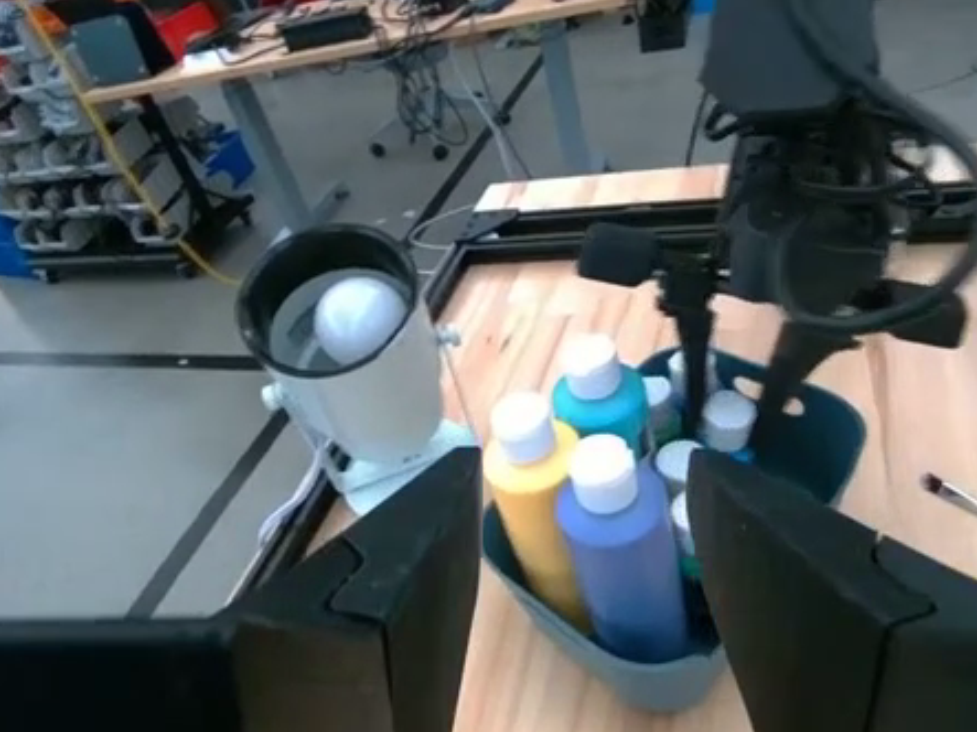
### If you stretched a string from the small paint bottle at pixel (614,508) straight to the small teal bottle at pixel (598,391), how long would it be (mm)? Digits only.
69

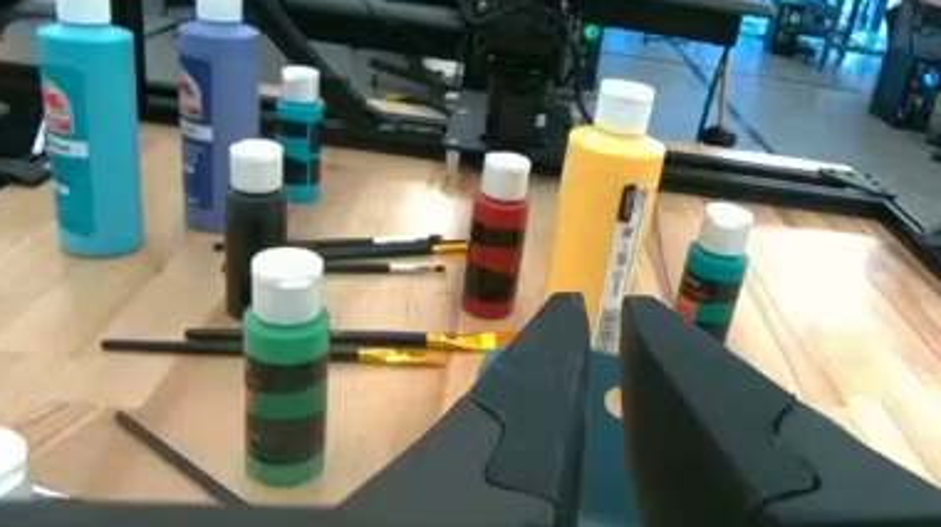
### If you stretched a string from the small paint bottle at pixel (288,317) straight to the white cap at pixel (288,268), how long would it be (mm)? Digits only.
19

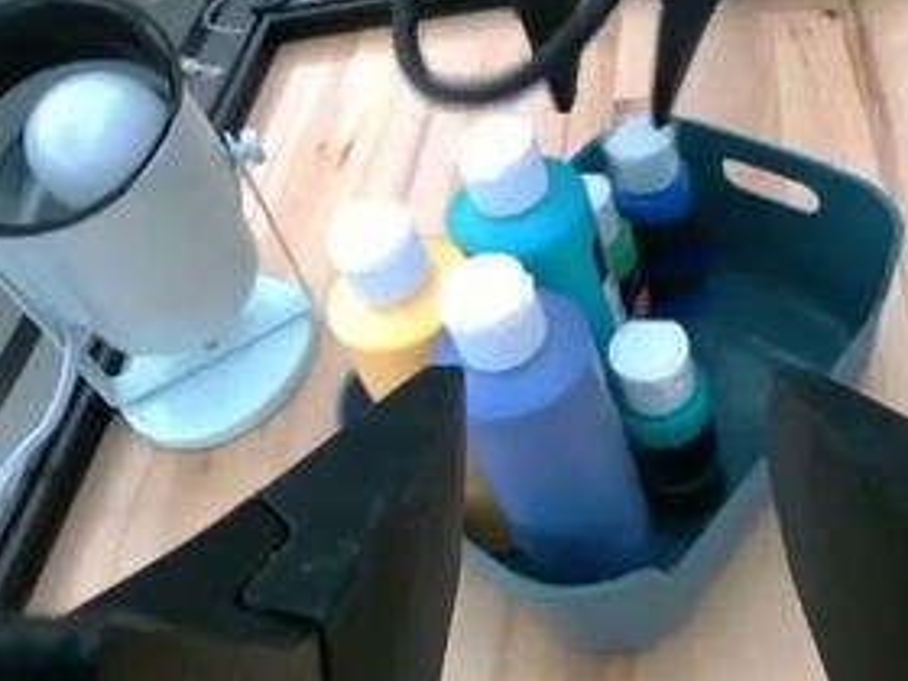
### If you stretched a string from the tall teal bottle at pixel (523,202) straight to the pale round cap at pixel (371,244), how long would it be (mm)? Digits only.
52

